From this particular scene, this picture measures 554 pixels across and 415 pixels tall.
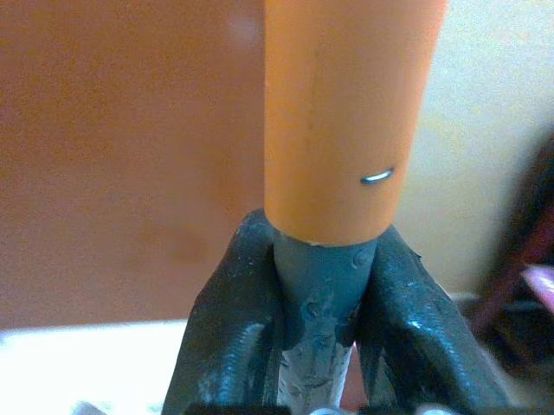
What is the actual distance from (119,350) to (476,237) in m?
0.950

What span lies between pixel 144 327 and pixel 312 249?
0.944 m

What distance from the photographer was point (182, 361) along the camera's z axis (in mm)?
58

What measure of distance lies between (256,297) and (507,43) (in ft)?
2.478

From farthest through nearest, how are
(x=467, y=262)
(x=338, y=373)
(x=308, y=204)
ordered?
(x=467, y=262)
(x=338, y=373)
(x=308, y=204)

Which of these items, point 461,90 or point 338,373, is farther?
point 461,90

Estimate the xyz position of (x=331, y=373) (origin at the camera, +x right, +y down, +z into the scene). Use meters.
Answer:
(0.012, 0.040, 0.085)

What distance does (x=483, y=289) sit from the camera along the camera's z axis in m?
1.066

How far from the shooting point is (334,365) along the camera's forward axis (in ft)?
0.272

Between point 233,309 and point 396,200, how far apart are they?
34 mm

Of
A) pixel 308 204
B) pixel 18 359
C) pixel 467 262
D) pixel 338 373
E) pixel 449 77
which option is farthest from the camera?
pixel 467 262

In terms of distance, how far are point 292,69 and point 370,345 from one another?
0.178 ft

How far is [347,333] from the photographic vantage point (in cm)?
7.6

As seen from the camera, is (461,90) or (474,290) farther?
(474,290)

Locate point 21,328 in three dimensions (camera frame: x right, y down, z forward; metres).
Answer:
(-0.632, 0.295, 0.843)

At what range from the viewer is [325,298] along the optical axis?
0.067 m

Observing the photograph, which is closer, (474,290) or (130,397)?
(130,397)

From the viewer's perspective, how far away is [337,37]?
0.053 m

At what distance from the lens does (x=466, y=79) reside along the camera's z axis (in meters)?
0.648

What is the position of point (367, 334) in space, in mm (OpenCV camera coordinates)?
(17, 26, 71)

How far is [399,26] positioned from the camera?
0.052m

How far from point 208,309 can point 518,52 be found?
30.88 inches

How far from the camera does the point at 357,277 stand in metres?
0.066
